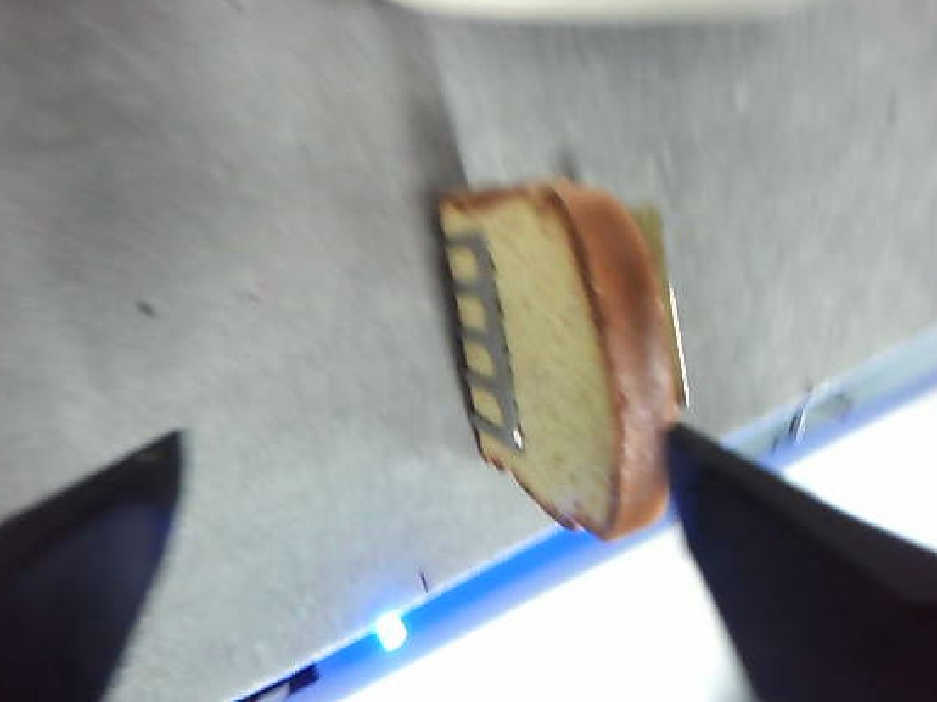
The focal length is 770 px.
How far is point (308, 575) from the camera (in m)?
0.303
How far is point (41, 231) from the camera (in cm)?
26.8
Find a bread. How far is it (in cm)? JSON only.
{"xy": [559, 355], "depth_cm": 24.0}
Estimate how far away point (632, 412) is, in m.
0.214
